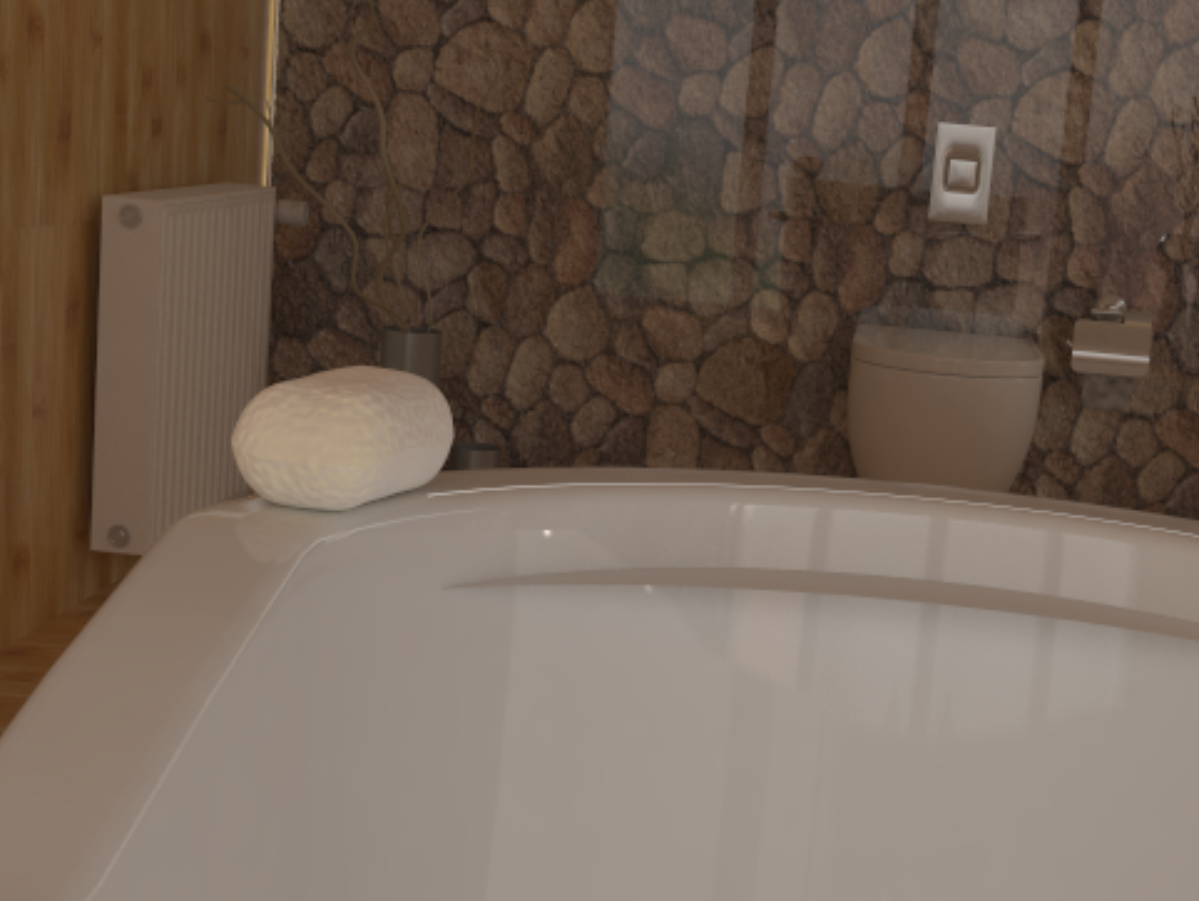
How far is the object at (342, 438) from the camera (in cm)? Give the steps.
Edges: (235, 463), (450, 411)
Real size ≈ 13.3 cm
Apparent size = √((450 − 235)² + (463 − 411)²) = 221 px
Focal length ≈ 2210 px
Distance = focal length × real size / apparent size = 2210 × 13.3 / 221 = 133.0 cm
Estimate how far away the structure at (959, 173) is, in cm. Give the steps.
Edges: (967, 123), (957, 223)
Real size ≈ 20.3 cm
Apparent size = √((967 − 957)² + (223 − 123)²) = 100 px
Distance = focal length × real size / apparent size = 2210 × 20.3 / 100 = 448.6 cm
